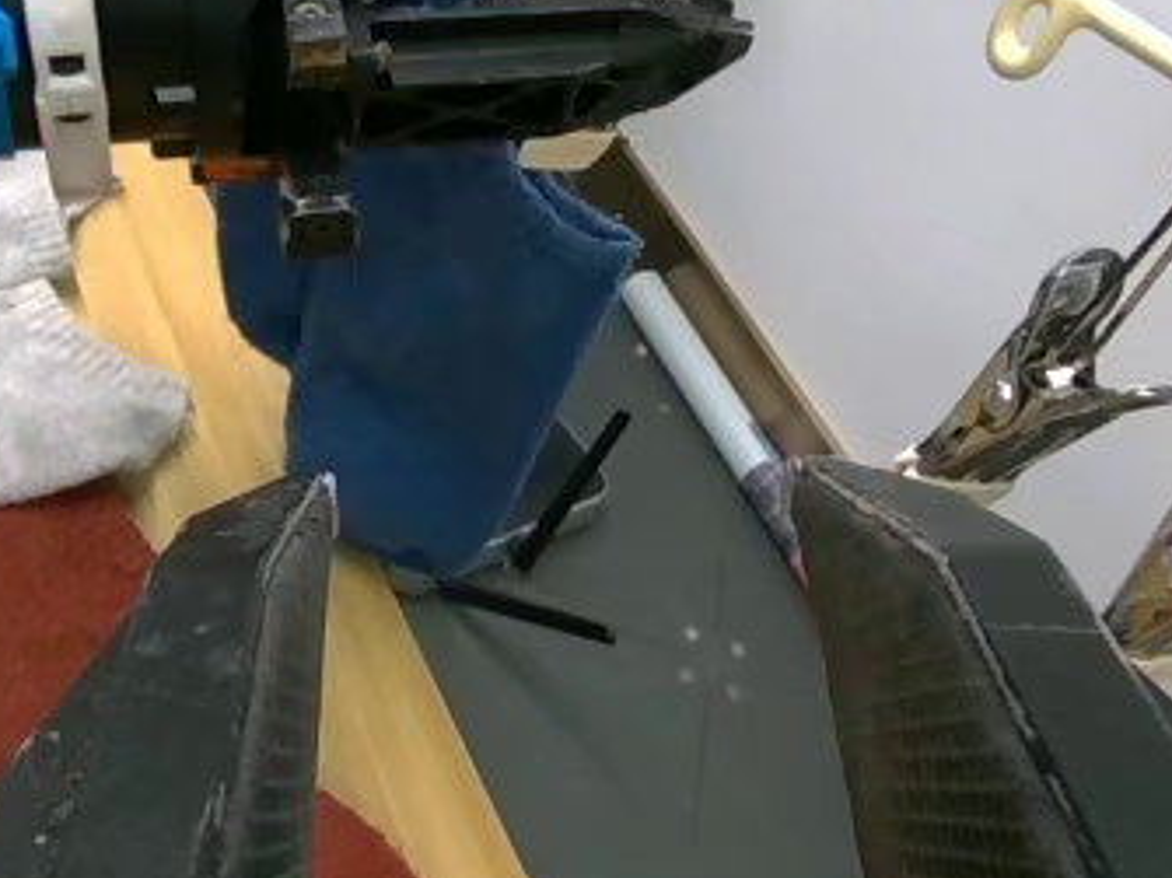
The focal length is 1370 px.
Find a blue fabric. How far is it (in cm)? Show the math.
Location: (432, 351)
Endpoints: (222, 242), (559, 406)
Size in pixels = sqrt((559 - 222)**2 + (406 - 242)**2) = 375 px
True size ~ 9.7 cm
Distance = focal length * true size / size in pixels = 1370 * 9.7 / 375 = 35.4 cm
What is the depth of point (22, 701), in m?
0.371
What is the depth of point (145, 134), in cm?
24.0
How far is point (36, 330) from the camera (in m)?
0.448
